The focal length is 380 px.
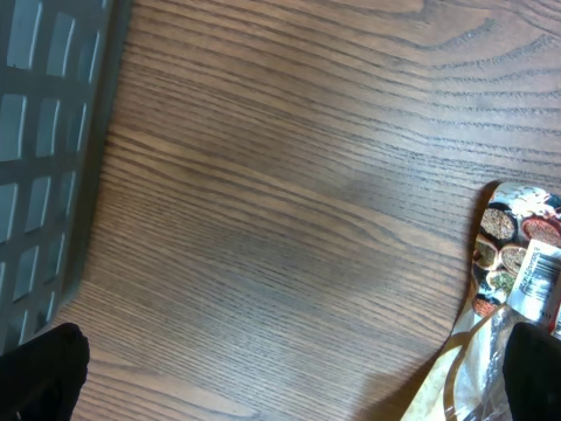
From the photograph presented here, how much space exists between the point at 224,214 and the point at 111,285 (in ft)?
0.324

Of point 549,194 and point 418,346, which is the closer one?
point 549,194

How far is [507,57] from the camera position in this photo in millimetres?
207

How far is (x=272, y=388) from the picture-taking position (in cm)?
26.4

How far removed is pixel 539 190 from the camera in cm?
20.2

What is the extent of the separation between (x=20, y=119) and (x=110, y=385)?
0.692ft

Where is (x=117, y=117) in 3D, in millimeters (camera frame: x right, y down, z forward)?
(-104, -60, 245)

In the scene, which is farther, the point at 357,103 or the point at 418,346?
the point at 418,346

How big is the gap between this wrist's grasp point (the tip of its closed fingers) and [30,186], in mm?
145

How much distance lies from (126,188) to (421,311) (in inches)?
8.16

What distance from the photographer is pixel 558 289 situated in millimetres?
186

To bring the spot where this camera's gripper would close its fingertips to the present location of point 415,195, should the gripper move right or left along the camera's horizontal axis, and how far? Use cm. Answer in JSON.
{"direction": "right", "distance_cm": 8.0}

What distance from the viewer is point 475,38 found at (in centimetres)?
20.7

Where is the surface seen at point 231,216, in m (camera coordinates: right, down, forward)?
(-0.031, 0.004, 0.246)

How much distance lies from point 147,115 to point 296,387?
0.680 feet

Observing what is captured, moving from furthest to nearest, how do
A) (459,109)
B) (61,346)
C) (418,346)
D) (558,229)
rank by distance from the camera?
(418,346), (459,109), (558,229), (61,346)

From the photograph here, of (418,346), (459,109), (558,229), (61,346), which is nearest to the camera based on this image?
(61,346)

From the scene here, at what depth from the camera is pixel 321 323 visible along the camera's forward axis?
0.821 feet

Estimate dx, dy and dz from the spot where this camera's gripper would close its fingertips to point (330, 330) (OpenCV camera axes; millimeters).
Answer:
(32, 45, 155)

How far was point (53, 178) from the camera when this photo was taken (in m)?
0.189

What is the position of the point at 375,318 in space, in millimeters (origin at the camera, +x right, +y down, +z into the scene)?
(62, 70, 244)

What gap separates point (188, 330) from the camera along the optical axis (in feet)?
0.869

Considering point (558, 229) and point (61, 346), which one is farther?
point (558, 229)

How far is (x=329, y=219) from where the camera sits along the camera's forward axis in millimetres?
237

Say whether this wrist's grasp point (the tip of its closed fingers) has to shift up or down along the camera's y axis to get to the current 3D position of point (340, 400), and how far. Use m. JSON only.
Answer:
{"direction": "down", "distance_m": 0.096}

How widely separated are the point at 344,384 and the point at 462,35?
0.749ft

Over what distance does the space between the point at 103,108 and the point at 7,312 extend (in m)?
0.125
